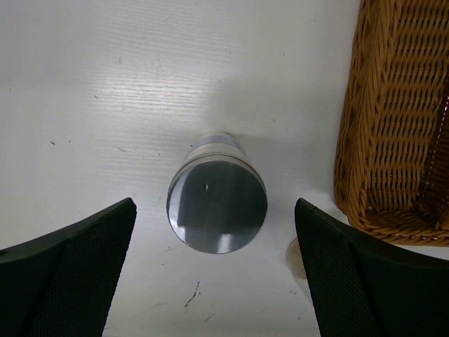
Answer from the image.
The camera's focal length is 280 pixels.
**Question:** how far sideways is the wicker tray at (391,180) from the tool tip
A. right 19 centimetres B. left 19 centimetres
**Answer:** A

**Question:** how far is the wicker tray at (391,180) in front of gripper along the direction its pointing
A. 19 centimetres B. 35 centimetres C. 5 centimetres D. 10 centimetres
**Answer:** D

